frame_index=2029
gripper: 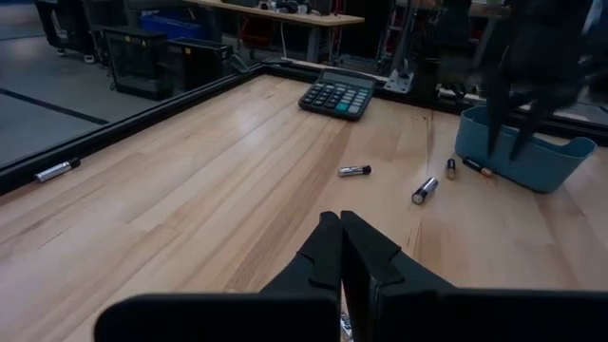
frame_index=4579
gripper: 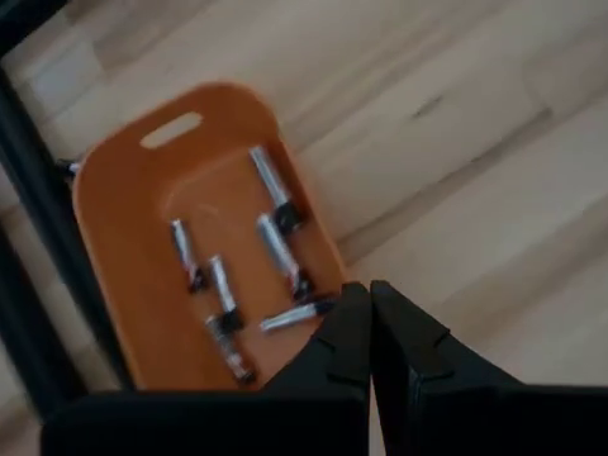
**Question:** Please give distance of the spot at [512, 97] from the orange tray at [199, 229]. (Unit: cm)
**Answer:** 19.1 centimetres

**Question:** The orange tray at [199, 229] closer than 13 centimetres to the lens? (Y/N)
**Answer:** N

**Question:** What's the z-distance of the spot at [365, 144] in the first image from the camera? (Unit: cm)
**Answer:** 46.4 centimetres

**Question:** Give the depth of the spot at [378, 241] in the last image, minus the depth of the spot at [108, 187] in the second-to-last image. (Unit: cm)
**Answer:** -10.1 centimetres

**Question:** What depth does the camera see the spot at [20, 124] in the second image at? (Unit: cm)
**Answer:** 26.7 centimetres

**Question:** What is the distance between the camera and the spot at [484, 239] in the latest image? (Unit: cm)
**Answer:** 21.3 centimetres

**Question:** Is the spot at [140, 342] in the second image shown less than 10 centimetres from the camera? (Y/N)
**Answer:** N

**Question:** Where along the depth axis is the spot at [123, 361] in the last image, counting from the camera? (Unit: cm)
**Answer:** 23.4 centimetres

